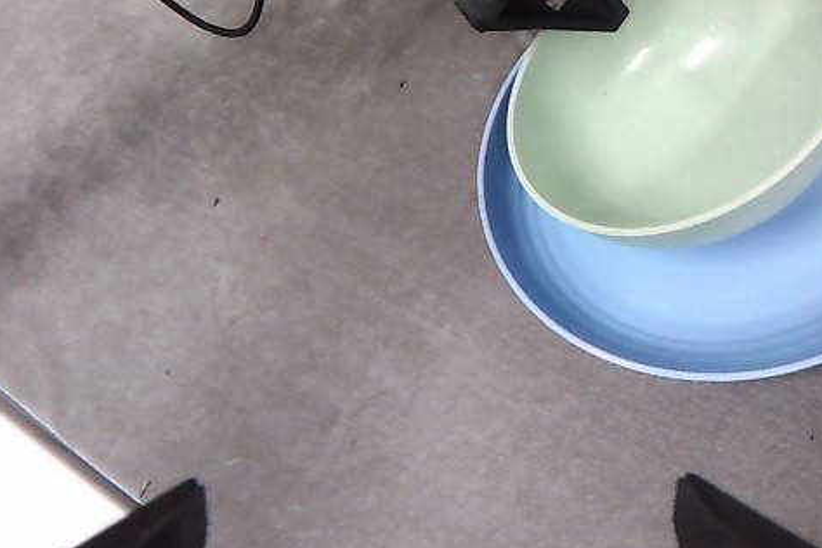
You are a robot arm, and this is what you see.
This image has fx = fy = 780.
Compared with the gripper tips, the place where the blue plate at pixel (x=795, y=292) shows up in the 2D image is higher.
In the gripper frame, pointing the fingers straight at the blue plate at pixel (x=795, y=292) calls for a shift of 14.2 cm right and 3.4 cm down.
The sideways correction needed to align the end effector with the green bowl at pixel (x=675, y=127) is 10.1 cm right.
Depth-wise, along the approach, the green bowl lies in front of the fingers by 24.0 cm.
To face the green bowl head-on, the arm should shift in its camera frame up.
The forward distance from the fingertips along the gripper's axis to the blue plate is 19.3 cm.
